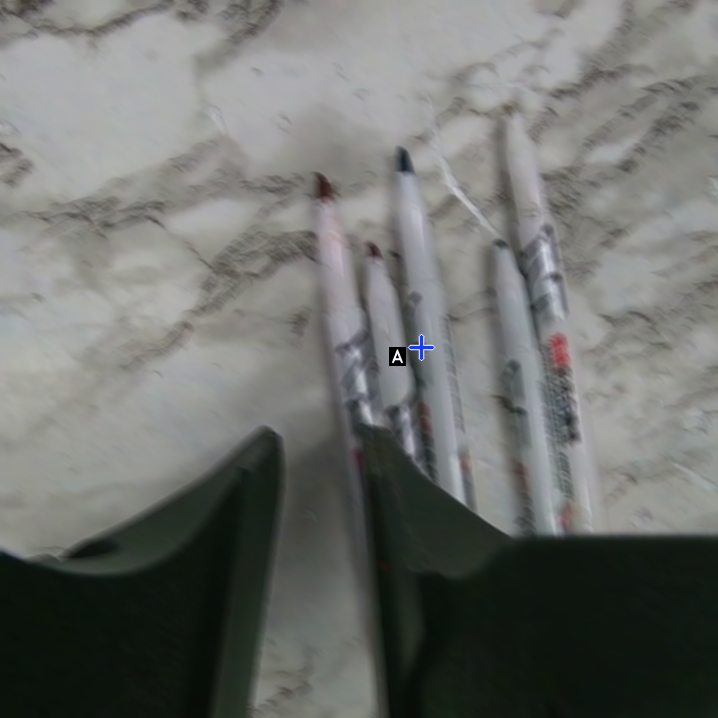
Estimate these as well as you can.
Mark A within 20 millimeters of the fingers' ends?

nope

